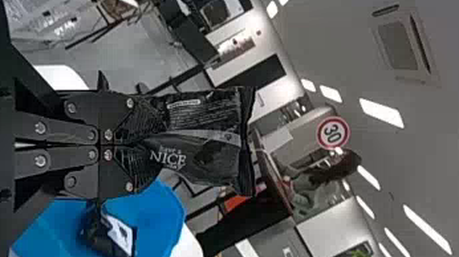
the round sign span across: 0.4 m
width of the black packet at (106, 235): 0.1 m
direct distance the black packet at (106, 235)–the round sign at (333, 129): 3.6 m
